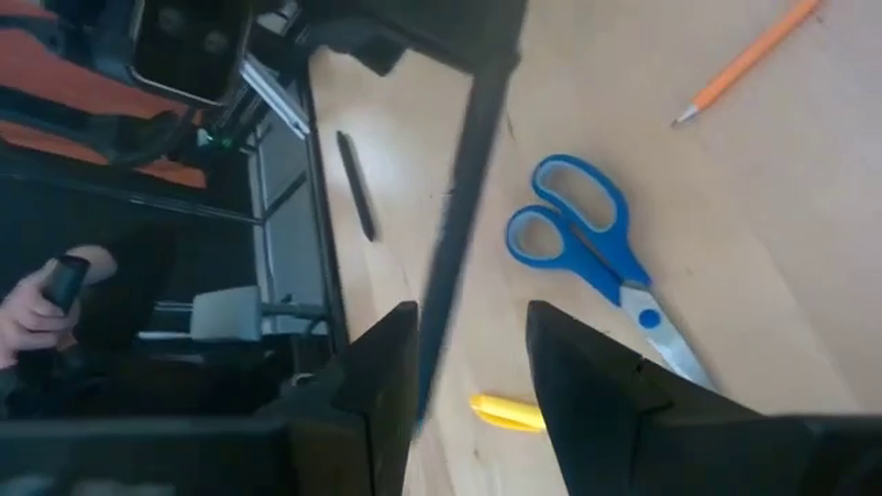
**Question:** If x increases rightward in the image, is the image x of the yellow pencil at column 766, row 42 minus the image x of the scissors at column 604, row 263 negative or positive?
**Answer:** positive

**Question:** If this photo were mirrored left-to-right, would the scissors at column 604, row 263 then appear to the right of the yellow pencil at column 766, row 42?
**Answer:** yes

**Question:** Which of the scissors at column 604, row 263 or the yellow pencil at column 766, row 42 leaves more empty space between itself and the bottom of the image?
**Answer:** the yellow pencil

**Question:** If y counts upward from the bottom of the image, does max(y of the yellow pencil at column 766, row 42, y of the scissors at column 604, row 263) equal the y of the yellow pencil at column 766, row 42?
**Answer:** yes

